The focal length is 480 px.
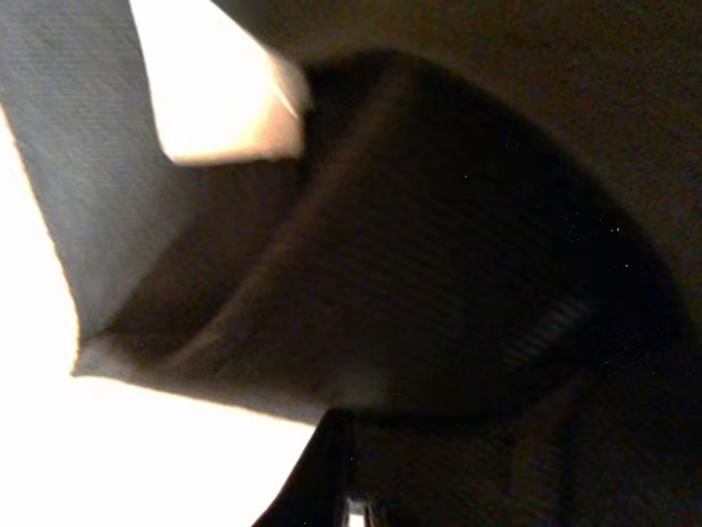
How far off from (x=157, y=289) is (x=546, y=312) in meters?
0.09

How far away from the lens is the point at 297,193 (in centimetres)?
10.3

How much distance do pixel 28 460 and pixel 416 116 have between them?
0.18 metres

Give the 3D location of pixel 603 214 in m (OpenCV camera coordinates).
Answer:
(0.048, -0.009, 0.088)

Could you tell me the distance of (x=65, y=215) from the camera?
0.12 m

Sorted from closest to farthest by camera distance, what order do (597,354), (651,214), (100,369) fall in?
1. (651,214)
2. (597,354)
3. (100,369)

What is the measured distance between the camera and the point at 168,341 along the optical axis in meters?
0.13

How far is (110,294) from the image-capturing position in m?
0.12

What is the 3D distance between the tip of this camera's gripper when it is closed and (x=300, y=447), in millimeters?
54

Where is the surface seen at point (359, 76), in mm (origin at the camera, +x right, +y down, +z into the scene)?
(2, -34, 87)

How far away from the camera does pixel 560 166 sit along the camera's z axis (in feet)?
0.28

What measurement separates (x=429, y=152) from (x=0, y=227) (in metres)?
0.11

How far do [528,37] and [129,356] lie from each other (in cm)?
12.1

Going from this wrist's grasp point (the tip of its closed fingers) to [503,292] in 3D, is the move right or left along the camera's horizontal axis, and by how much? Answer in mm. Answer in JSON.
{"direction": "right", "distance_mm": 31}

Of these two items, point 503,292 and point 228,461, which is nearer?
point 503,292

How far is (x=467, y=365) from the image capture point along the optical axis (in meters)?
0.11

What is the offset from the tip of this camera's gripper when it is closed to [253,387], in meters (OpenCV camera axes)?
(-0.026, -0.002, 0.027)

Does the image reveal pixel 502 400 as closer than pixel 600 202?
No

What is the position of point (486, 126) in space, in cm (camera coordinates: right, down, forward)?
(2.4, -2.4, 8.4)

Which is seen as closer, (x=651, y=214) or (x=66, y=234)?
(x=651, y=214)

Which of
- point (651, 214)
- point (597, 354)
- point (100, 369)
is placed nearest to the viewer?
point (651, 214)

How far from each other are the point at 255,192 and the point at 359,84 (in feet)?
0.11

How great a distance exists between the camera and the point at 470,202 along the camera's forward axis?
91 millimetres

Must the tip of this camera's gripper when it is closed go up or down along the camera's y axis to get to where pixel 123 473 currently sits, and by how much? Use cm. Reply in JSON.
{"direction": "down", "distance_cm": 3.8}

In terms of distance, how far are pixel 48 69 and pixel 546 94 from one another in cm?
9.6

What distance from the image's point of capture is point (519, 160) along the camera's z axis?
86 mm

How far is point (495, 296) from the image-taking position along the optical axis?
101 mm
